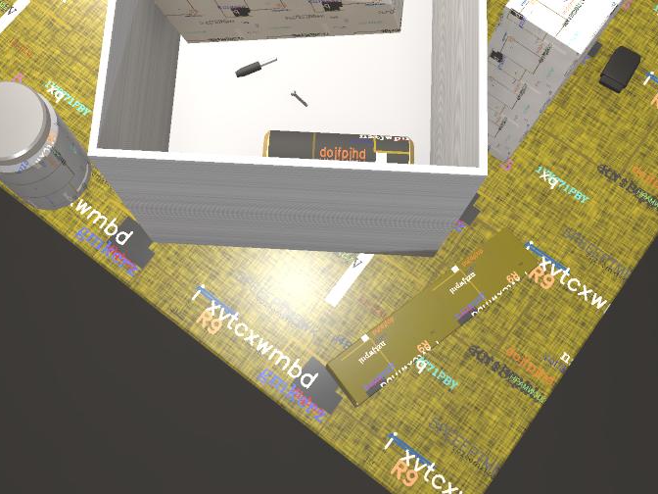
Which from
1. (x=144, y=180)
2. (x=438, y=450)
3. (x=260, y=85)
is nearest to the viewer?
(x=144, y=180)

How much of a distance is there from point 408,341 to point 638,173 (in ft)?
0.932

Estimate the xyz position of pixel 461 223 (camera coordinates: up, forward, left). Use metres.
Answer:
(0.021, 0.719, -0.124)

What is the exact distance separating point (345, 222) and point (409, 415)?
0.613ft

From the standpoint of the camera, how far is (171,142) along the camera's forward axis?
2.393 ft

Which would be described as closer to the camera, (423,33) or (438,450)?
(438,450)

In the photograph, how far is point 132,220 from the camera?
2.337ft

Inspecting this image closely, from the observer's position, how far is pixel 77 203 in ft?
2.345

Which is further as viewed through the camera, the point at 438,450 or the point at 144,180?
the point at 438,450

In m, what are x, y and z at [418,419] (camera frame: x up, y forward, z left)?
(-0.151, 0.673, -0.078)

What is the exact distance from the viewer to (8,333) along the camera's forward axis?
1417 millimetres

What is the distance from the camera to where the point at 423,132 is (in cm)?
73.8

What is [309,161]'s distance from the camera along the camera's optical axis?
1.631 ft

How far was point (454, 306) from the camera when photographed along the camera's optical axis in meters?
0.659

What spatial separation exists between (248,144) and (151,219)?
143mm

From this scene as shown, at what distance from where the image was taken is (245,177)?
1.715ft

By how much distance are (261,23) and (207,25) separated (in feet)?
0.164
